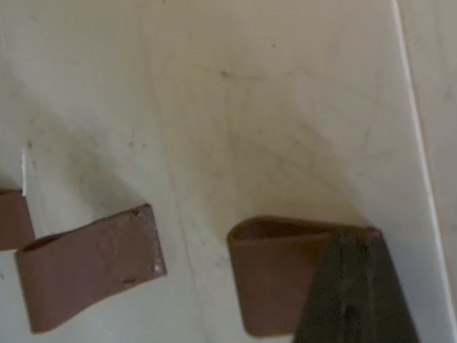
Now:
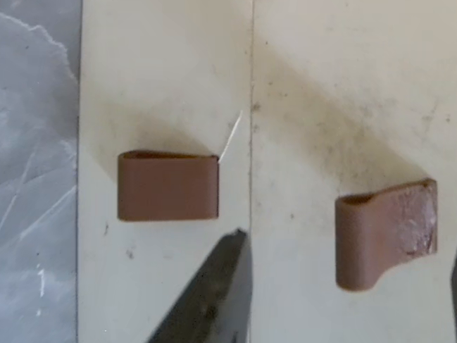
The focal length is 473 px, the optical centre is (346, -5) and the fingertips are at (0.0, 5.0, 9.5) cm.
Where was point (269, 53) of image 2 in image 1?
[25, 93]
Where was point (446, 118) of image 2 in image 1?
[143, 143]
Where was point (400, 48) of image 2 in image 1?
[98, 75]
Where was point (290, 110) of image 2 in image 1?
[49, 145]
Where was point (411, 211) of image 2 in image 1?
[120, 241]
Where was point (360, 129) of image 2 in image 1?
[94, 158]
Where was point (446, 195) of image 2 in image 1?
[161, 219]
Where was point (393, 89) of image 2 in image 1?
[105, 117]
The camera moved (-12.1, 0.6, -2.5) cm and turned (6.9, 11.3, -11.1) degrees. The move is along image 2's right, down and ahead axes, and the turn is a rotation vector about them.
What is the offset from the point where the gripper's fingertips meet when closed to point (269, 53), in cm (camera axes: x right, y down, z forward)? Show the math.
In image 1: (25, 93)
Lens distortion: small
Corrected for the turn = (25, 93) rotated by (-6.9, -11.3, 11.1) degrees = (-170, 89)
Disparity in x = -170 - 269 = -439 px
Pixels from centre = -170 - 346 = -516 px
Depth = (focal length × move right - pixels from centre × move ahead) / disparity = (473 × (-12.1) - (-516) × (-2.5)) / (-439) = (-5723.3 - 1290) / (-439) = -7013.3 / (-439) = 16.0 cm
Right of the camera ≈ -2.6 cm
Down from the camera ≈ 1.8 cm
From the fingertips = (right, down, depth) - fingertips = (-2.6, 1.8, 16.0) - (0.0, 5.0, 9.5) = (-2.6, -3.2, 6.5) cm
Between the fingers? no
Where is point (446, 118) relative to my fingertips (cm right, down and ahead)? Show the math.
In image 1: (143, 143)
Lens distortion: small
Corrected for the turn = (143, 143) rotated by (-6.9, -11.3, 11.1) degrees = (-29, 171)
Disparity in x = -29 - 446 = -475 px
Pixels from centre = -29 - 346 = -375 px
Depth = (focal length × move right - pixels from centre × move ahead) / disparity = (473 × (-12.1) - (-375) × (-2.5)) / (-475) = (-5723.3 - 937.5) / (-475) = -6660.8 / (-475) = 14.0 cm
Right of the camera ≈ 3.0 cm
Down from the camera ≈ 3.4 cm
From the fingertips = (right, down, depth) - fingertips = (3.0, 3.4, 14.0) - (0.0, 5.0, 9.5) = (3.0, -1.6, 4.5) cm
Between the fingers? no
